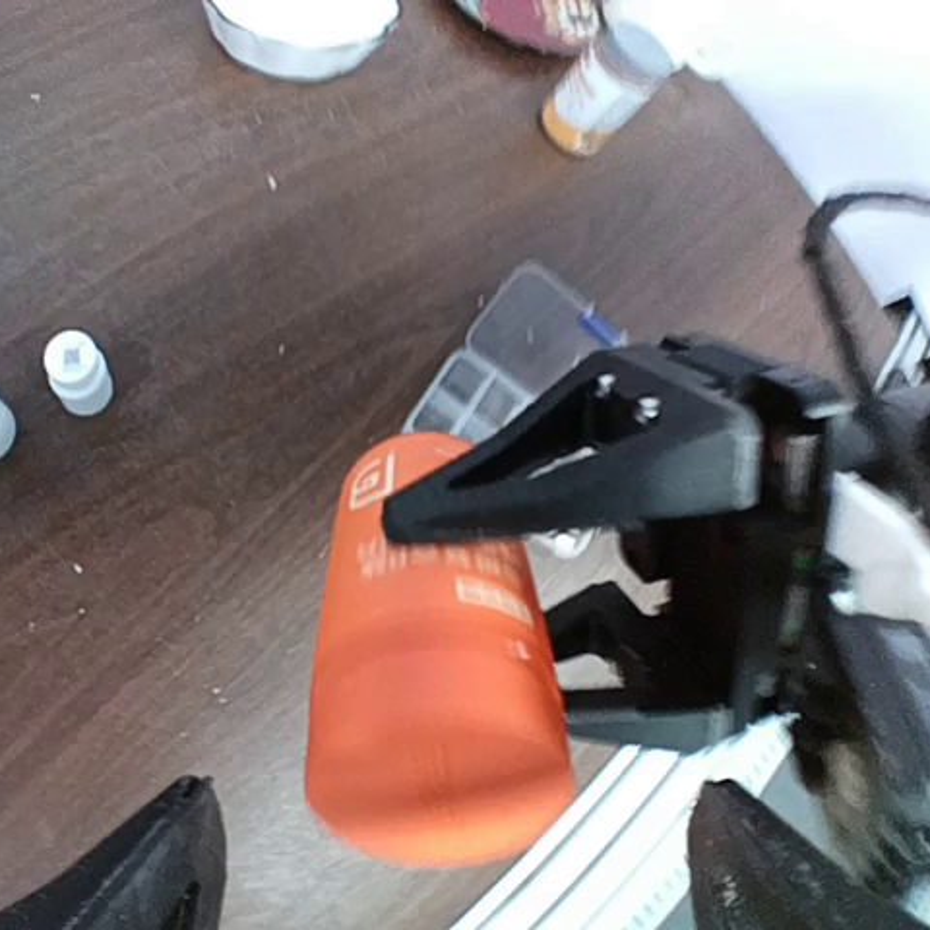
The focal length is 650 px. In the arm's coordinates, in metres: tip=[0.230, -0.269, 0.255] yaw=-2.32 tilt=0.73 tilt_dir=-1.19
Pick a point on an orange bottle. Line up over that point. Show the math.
Orange bottle: at (436, 766)
Spot straight below the gripper: (435, 805)
Offset right in the image ≈ 0.000 m
Offset up in the image ≈ 0.008 m
Image right, in the arm's axes = (cos(yaw), sin(yaw)) = (cos(-2.32), sin(-2.32)) = (-0.681, -0.732)
Image up, in the arm's axes = (-sin(yaw), cos(yaw)) = (0.732, -0.681)
Move = offset right × image right + offset up × image up = 0.000 × (-0.681, -0.732) + 0.008 × (0.732, -0.681) = (0.006, -0.005) m
Goal = tip + move = (0.230, -0.269) + (0.006, -0.005) = (0.236, -0.274) m
Length of the move = √(0.006² + (-0.005)²) = 0.008 m
Lined up before the move (within 0.02 m)? 0.008 < 0.02, so yes
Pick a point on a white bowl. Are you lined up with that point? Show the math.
White bowl: at (272, 57)
Spot straight below the gripper: (435, 805)
Offset right in the image ≈ -0.049 m
Offset up in the image ≈ 0.380 m
Image right, in the arm's axes = (cos(yaw), sin(yaw)) = (cos(-2.32), sin(-2.32)) = (-0.681, -0.732)
Image up, in the arm's axes = (-sin(yaw), cos(yaw)) = (0.732, -0.681)
Move = offset right × image right + offset up × image up = -0.049 × (-0.681, -0.732) + 0.380 × (0.732, -0.681) = (0.312, -0.223) m
Goal = tip + move = (0.230, -0.269) + (0.312, -0.223) = (0.542, -0.492) m
Length of the move = √(0.312² + (-0.223)²) = 0.384 m
Lined up (within 0.02 m)? 0.384 ≥ 0.02, so no
